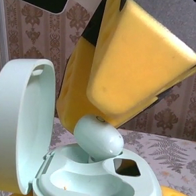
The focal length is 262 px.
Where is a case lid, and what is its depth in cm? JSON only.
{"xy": [18, 123], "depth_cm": 7.2}
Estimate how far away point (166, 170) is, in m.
0.590
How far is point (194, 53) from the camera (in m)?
0.092
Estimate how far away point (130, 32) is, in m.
0.089
